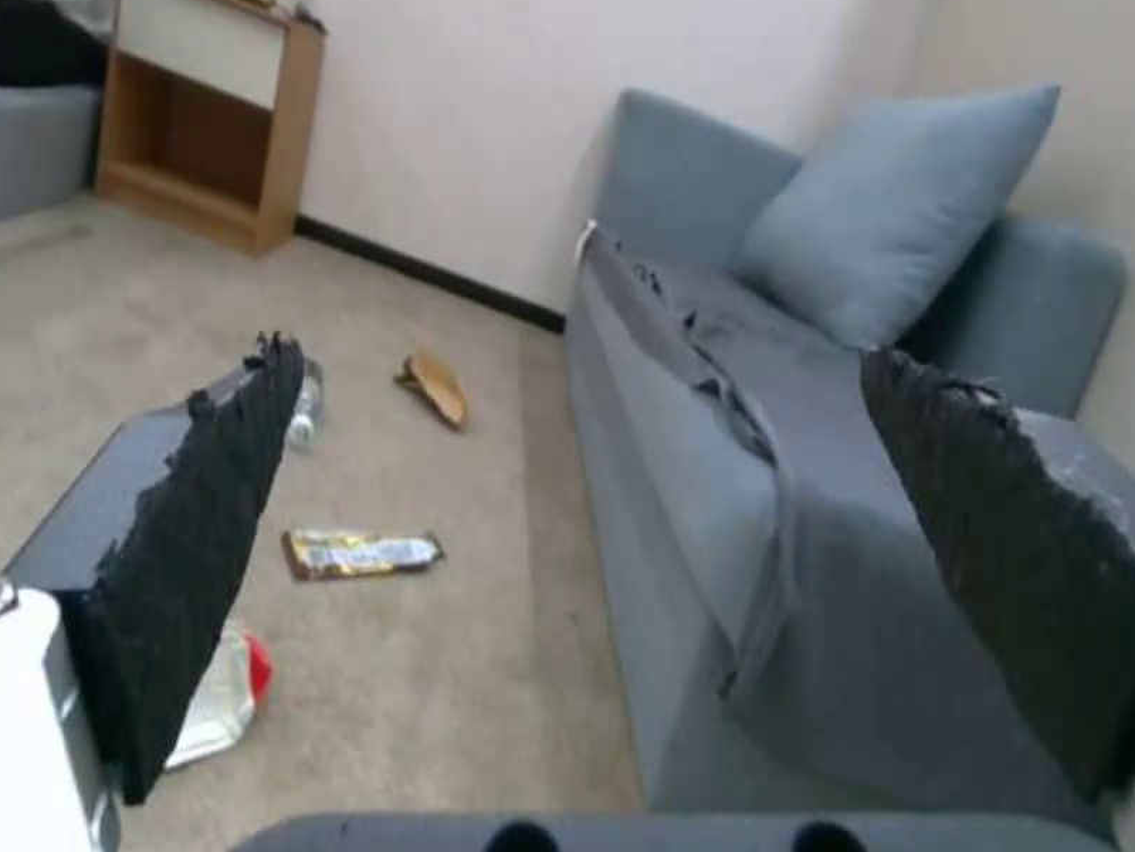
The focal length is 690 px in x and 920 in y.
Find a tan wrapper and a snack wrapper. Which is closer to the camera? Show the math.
Tan wrapper: at (436, 386), depth ≈ 128.9 cm
Snack wrapper: at (363, 551), depth ≈ 86.1 cm
Compare the depths: 86.1 < 128.9
Answer: snack wrapper
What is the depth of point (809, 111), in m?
1.968
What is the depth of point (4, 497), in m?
0.734
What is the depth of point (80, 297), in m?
1.181
